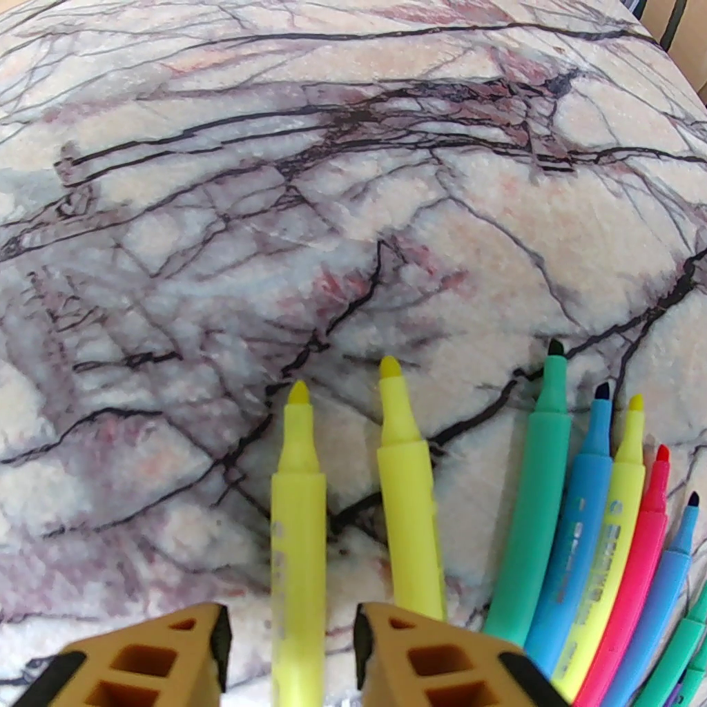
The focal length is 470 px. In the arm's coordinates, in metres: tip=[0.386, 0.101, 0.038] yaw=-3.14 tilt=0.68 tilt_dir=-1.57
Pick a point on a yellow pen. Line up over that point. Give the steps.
Yellow pen: at (297, 497)
Spot straight below the gripper: (303, 562)
Error right in the image ≈ -0.002 m
Error up in the image ≈ 0.017 m
Image right, in the arm's axes = (cos(yaw), sin(yaw)) = (cos(-3.14), sin(-3.14)) = (-1.000, -0.002)
Image up, in the arm's axes = (-sin(yaw), cos(yaw)) = (0.002, -1.000)
Move = error right × image right + error up × image up = -0.002 × (-1.000, -0.002) + 0.017 × (0.002, -1.000) = (0.002, -0.017) m
New position = tip + move = (0.386, 0.101) + (0.002, -0.017) = (0.388, 0.084) m
Distance to move = √(0.002² + (-0.017)²) = 0.017 m
Already lined up (within 0.02 m)? 0.017 < 0.02, so yes
